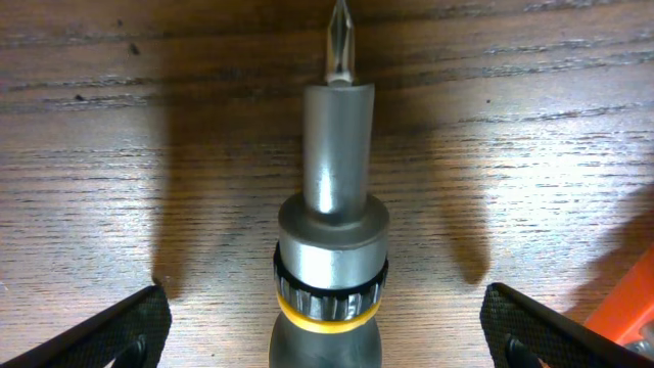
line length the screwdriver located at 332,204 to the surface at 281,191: 0.9 in
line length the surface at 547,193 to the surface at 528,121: 0.9 in
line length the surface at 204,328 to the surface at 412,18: 4.3 in
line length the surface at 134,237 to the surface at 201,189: 1.0 in
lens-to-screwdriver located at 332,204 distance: 2.4 in
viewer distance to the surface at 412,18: 2.3 in
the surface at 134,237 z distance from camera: 3.4 in
